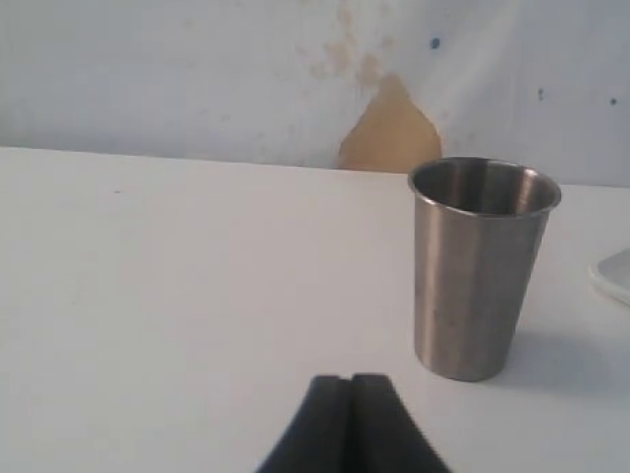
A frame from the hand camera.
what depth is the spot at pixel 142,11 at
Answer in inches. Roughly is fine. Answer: approx. 27 inches
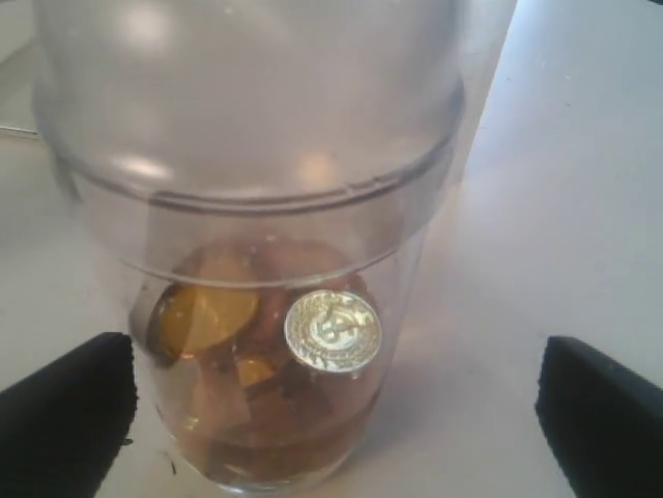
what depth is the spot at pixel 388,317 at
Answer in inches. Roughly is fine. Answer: approx. 10 inches
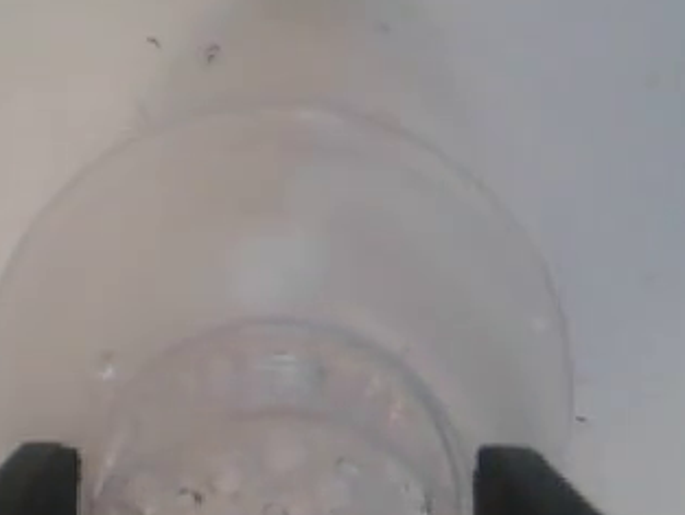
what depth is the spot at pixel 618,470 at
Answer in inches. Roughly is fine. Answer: approx. 8 inches
